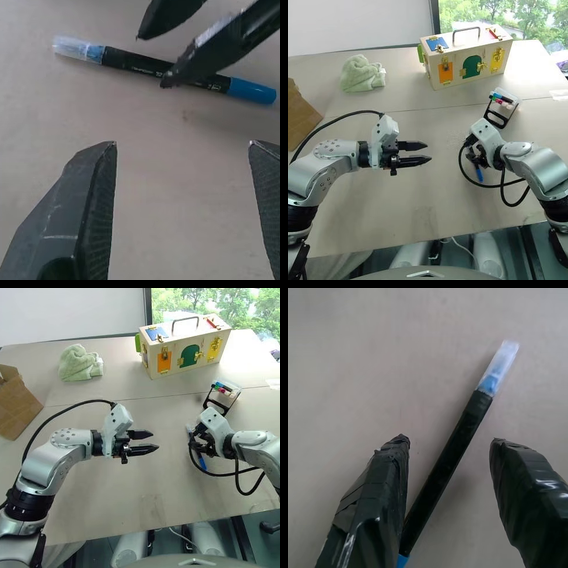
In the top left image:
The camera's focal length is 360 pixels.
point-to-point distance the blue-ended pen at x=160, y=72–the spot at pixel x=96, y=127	5.6 centimeters.
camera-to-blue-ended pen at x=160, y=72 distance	21.9 centimeters.
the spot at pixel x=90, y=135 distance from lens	18.8 centimeters.
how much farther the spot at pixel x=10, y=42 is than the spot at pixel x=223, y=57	3.3 centimeters.
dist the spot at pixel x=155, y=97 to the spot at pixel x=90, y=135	4.8 centimeters.
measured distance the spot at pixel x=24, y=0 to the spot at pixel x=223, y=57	14.4 centimeters.
